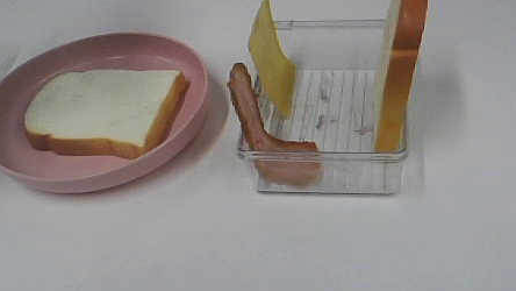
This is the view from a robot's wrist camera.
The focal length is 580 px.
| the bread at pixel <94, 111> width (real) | 0.131 metres. |
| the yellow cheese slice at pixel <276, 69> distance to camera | 0.531 metres. |
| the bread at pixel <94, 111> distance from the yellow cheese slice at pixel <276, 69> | 0.165 metres. |
